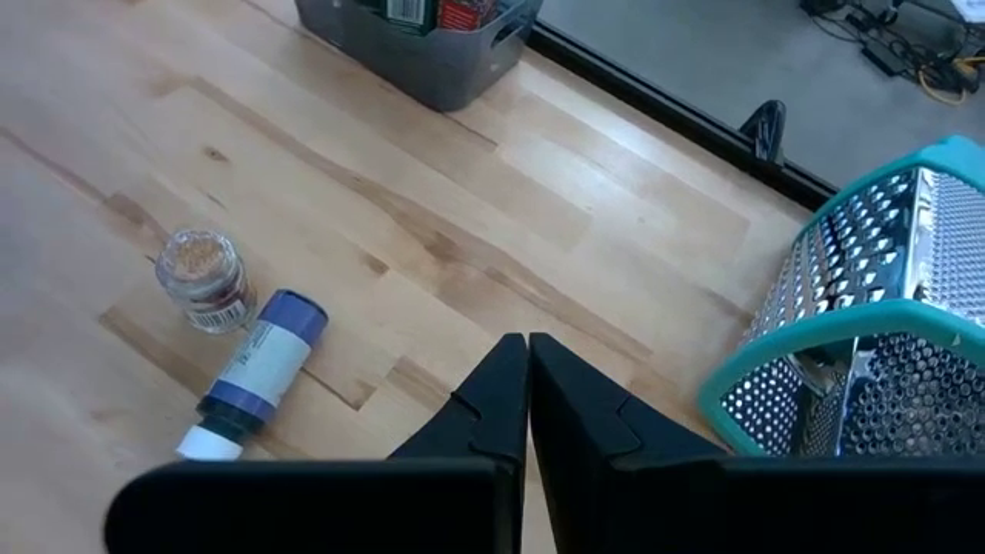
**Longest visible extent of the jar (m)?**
0.063 meters

